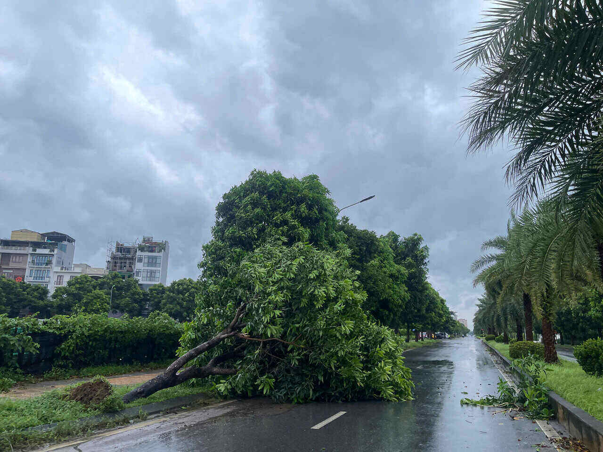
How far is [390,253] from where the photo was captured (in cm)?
2923

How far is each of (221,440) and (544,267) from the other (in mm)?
8627

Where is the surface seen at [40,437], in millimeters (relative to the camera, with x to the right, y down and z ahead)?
(-3876, 3135, 6320)

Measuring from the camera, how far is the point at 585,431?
21.6 ft

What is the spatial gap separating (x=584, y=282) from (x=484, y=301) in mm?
44150

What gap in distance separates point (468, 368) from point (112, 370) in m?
16.3

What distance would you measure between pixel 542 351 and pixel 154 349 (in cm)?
1759

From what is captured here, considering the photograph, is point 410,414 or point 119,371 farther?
point 119,371

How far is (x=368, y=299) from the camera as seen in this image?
23.9 metres

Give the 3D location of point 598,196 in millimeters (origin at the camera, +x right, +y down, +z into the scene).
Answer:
(5271, -531, 7559)

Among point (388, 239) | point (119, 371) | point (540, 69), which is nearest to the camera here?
point (540, 69)

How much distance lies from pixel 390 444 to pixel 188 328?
6948 mm

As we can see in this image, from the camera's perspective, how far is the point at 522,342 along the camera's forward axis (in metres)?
22.6

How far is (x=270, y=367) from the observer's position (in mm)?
10836

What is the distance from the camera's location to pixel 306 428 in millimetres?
7523

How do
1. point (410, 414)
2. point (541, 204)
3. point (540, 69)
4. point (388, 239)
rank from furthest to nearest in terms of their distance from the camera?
point (388, 239)
point (541, 204)
point (410, 414)
point (540, 69)

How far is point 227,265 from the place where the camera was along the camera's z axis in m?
14.0

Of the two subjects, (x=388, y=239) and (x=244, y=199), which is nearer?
(x=244, y=199)

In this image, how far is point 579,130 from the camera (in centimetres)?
804

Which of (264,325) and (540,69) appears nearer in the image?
(540,69)

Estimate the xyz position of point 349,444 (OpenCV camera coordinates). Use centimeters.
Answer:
(74, 333, 649)

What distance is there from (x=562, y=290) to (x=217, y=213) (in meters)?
12.3

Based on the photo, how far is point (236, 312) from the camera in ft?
33.9
